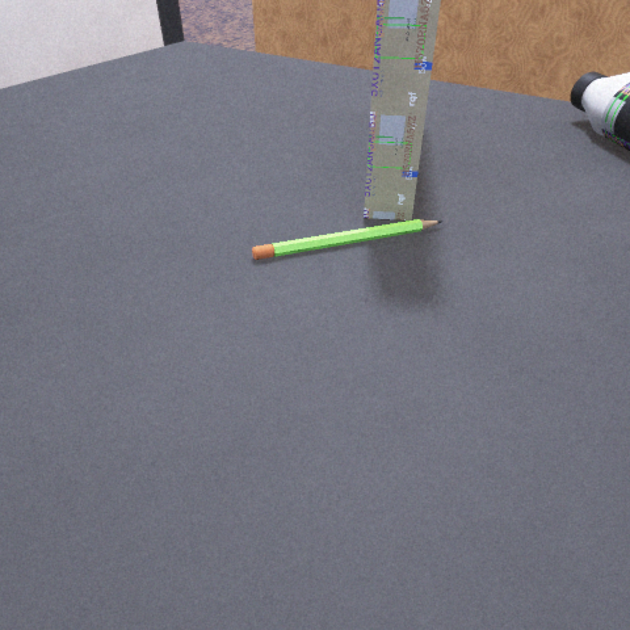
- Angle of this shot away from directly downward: 50 deg
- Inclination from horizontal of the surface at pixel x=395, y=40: 90 deg
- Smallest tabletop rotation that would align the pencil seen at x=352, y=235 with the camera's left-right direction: 18 deg
